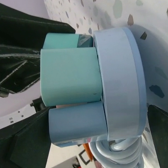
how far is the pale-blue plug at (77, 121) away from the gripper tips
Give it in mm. 43
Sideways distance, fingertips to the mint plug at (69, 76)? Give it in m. left: 0.021
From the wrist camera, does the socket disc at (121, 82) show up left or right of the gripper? right
